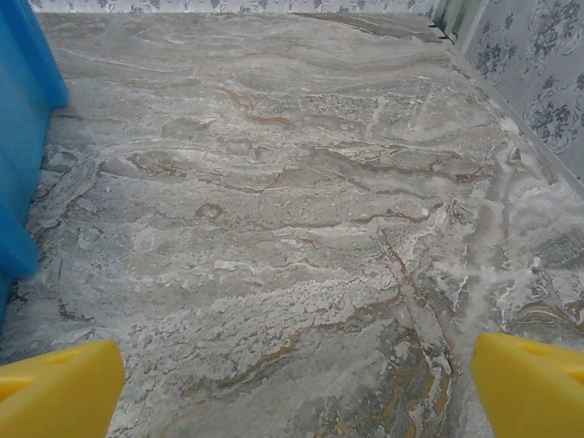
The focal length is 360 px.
Question: What forward distance along the tool axis separates the fingertips from the blue bin near (33,88)?
Answer: 6.3 inches

Question: For the fingers to point straight at the blue bin near (33,88), how much horizontal and vertical travel is needed?
Answer: Left: 6.3 inches, up: 2.1 inches

